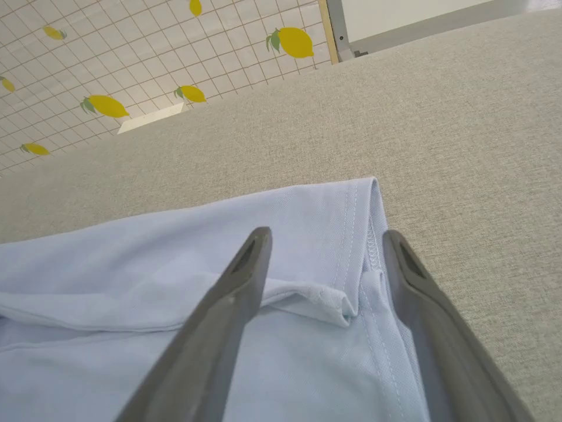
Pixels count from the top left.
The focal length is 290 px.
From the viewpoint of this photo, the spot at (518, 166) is 171 millimeters away.
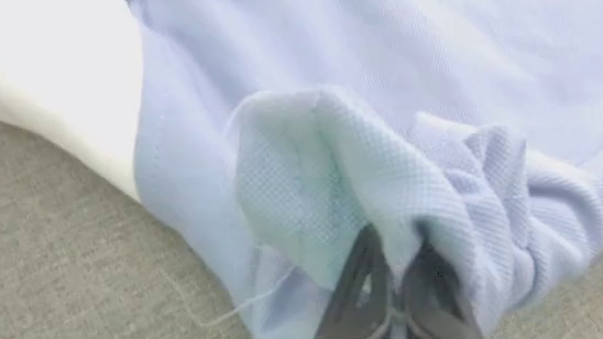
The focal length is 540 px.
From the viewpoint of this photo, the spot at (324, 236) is 103 millimeters away.
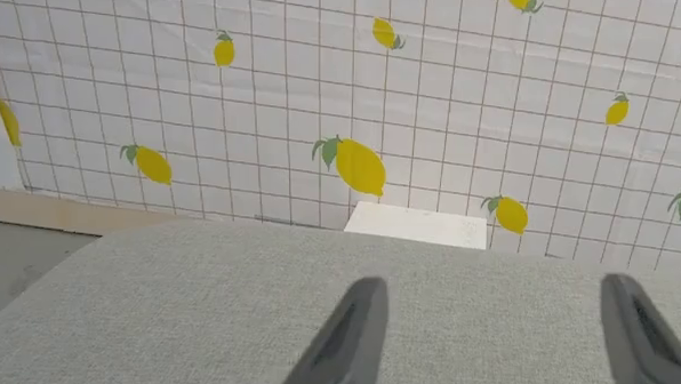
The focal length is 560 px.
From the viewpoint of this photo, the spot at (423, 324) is 322 millimeters away.
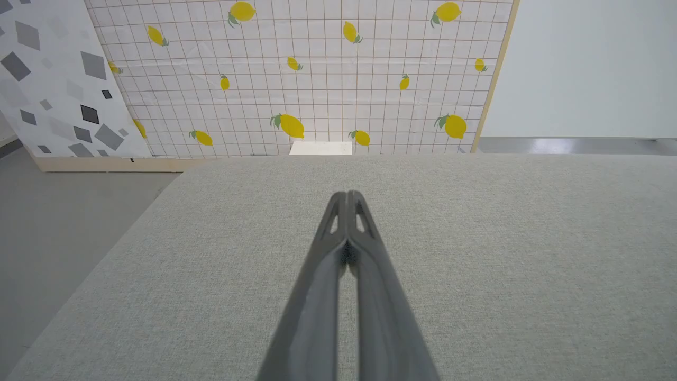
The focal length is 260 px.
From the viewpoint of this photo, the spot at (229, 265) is 265 millimeters away.
